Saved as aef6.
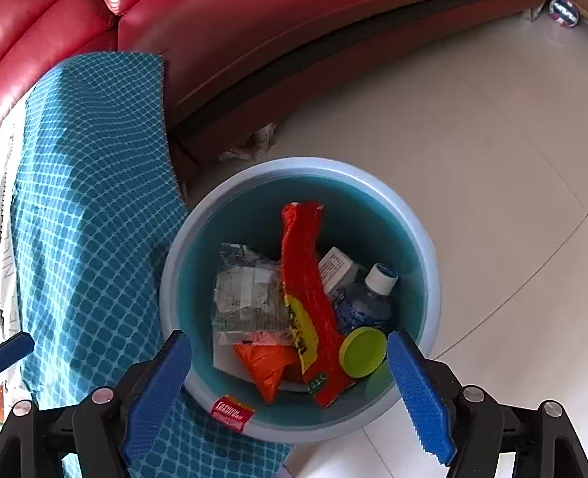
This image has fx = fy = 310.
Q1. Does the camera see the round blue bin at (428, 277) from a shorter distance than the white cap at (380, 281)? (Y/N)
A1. Y.

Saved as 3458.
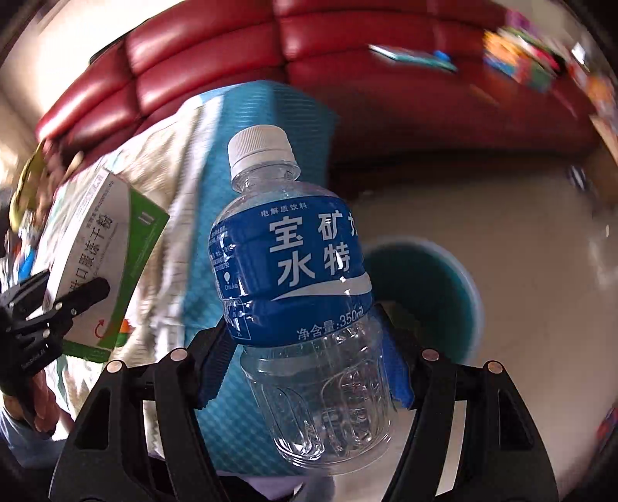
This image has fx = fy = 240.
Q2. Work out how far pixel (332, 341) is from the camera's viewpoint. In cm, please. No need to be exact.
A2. Looks like 7 cm.

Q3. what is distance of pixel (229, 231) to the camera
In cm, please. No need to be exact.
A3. I'd estimate 7 cm.

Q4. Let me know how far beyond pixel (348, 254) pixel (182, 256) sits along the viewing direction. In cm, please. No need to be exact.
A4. Estimated 20 cm.

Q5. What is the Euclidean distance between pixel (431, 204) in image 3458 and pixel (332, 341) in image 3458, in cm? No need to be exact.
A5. Close to 90 cm.

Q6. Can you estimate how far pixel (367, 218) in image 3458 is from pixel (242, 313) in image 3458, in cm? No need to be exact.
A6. Best guess: 80 cm.

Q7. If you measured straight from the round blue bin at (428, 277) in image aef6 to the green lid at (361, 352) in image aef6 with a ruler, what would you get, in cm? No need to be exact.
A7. It's about 13 cm.

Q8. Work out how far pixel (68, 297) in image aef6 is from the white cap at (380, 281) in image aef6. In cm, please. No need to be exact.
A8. Roughly 29 cm in a straight line.

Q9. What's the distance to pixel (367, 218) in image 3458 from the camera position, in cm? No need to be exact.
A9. Pixel (367, 218) in image 3458 sits about 83 cm away.

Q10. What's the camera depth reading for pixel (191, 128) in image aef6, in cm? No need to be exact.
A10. The camera is 57 cm from pixel (191, 128) in image aef6.

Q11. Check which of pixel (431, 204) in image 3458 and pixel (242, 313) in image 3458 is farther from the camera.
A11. I think pixel (431, 204) in image 3458.

